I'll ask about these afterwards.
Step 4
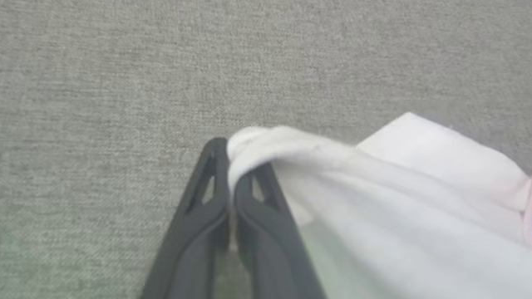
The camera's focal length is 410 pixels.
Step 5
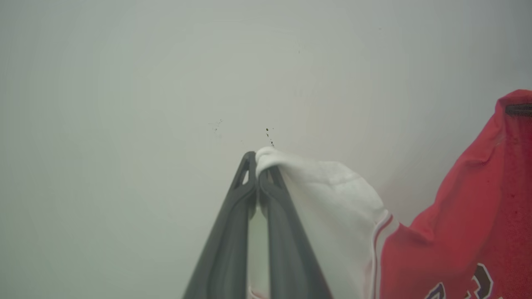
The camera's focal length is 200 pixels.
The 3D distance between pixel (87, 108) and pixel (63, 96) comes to 4.7 cm.
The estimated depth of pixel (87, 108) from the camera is 35.2 cm.
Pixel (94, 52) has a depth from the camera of 34.8 cm.
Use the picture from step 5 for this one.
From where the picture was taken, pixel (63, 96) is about 34.6 cm away.
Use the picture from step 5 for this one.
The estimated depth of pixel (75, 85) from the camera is 34.7 cm.
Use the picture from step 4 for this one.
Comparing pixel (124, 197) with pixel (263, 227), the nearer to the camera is pixel (263, 227).
